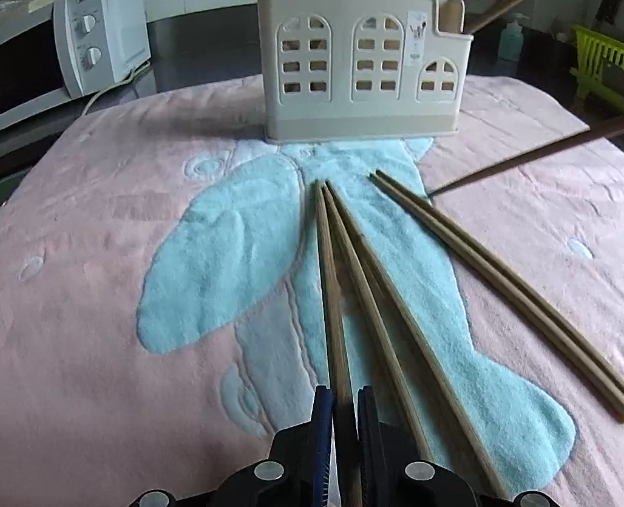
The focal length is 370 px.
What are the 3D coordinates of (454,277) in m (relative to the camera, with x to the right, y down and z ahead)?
(0.081, 0.013, 0.203)

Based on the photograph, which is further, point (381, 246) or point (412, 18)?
point (412, 18)

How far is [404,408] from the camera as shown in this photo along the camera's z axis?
14.2cm

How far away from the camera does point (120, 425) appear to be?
139mm

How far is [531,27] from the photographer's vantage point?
2.746ft

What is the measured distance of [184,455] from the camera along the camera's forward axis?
13.1 centimetres

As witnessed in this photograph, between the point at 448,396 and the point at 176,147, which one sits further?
the point at 176,147

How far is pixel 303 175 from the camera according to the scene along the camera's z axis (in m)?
0.286

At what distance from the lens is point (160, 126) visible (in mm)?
395

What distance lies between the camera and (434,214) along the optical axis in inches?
9.40

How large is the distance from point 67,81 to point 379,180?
722 mm

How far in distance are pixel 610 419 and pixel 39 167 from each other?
1.895ft

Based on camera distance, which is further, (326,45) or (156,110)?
(156,110)

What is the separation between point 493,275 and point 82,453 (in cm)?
23.2

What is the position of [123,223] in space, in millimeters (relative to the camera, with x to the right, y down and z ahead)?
(-139, -26, 252)

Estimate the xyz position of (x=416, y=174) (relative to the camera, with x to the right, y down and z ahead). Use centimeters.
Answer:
(8.1, -6.4, 28.6)

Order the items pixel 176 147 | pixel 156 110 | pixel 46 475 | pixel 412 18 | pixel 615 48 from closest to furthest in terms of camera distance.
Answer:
pixel 46 475
pixel 412 18
pixel 176 147
pixel 156 110
pixel 615 48

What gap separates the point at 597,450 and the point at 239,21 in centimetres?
113.6

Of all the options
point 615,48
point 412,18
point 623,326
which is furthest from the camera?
point 615,48

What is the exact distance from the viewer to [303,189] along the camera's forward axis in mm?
271

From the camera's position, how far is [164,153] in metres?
0.335

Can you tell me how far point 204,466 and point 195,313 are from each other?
8.1cm

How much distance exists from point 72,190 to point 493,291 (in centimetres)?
35.9
